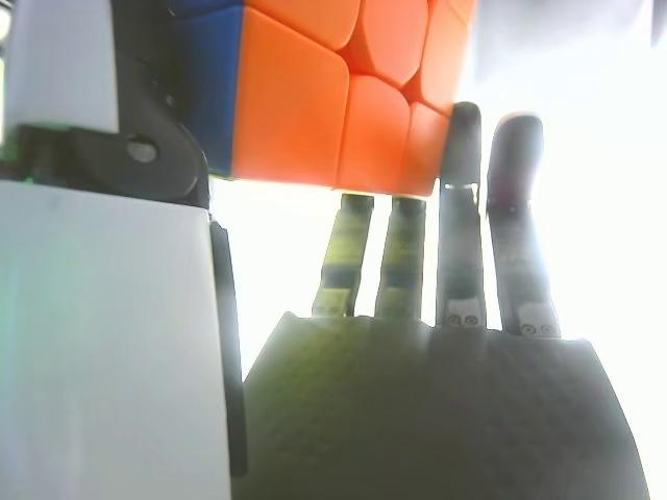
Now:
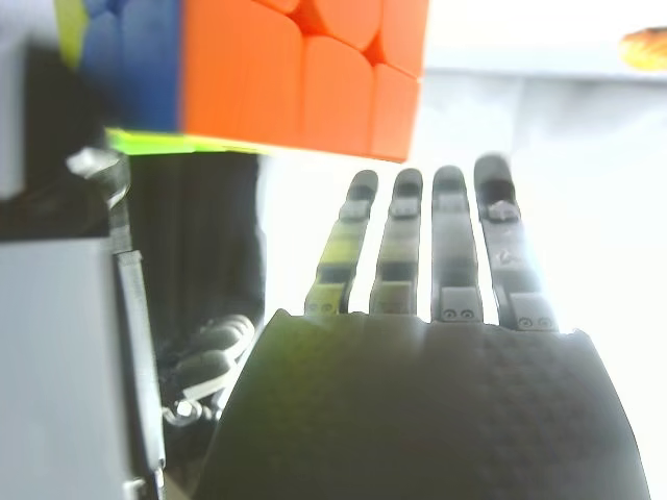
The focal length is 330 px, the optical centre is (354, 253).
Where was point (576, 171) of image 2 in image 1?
[548, 91]
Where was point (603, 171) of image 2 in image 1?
[575, 86]
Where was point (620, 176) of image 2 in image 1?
[593, 89]
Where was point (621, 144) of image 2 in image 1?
[590, 55]
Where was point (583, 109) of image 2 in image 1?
[546, 26]
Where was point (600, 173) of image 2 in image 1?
[572, 89]
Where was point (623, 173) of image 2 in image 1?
[596, 85]
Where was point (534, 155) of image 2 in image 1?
[502, 82]
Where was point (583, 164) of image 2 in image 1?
[553, 82]
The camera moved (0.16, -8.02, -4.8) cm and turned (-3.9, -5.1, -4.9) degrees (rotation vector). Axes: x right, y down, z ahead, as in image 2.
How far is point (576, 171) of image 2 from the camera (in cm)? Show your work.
In image 1: (548, 91)
Lens distortion: too large to triangulate
Estimated depth ≈ 34.4 cm
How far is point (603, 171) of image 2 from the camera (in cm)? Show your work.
In image 1: (575, 86)
Lens distortion: too large to triangulate
Estimated depth ≈ 33.0 cm
